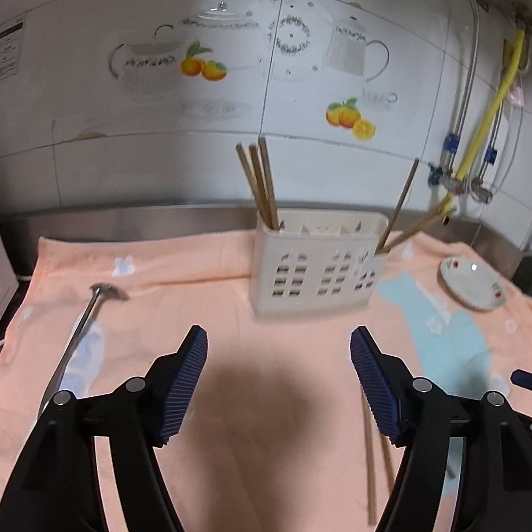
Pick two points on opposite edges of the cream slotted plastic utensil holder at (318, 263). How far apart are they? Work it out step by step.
True span ≈ 14.4 cm
Endpoints: (317, 313), (320, 210)
Span in the image = √((320 - 317)² + (313 - 210)²) = 103 px
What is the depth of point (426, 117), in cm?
41.6
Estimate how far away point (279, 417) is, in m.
0.256
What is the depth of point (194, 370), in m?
0.094
